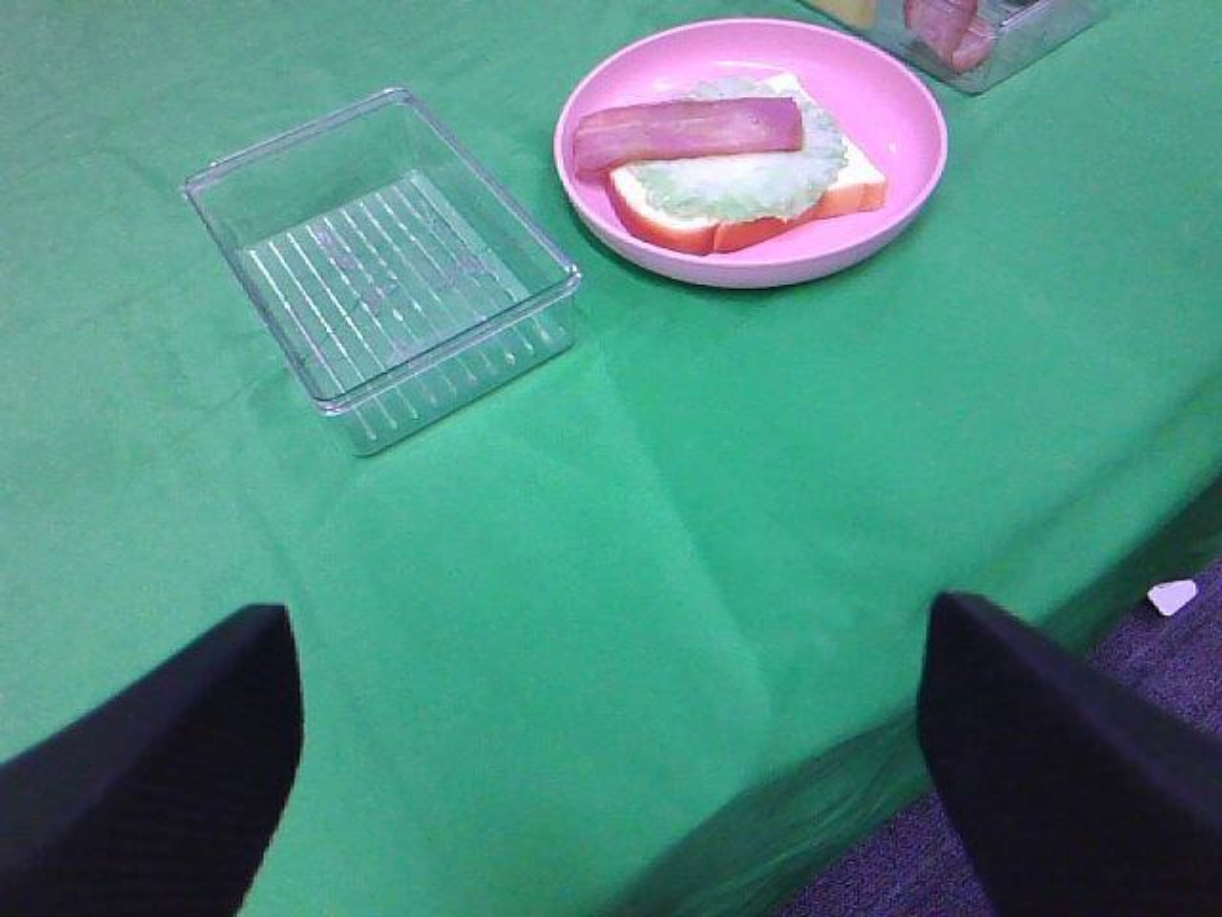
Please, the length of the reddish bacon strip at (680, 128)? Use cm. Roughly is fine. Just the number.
13

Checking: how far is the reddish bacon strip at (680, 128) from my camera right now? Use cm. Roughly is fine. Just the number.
52

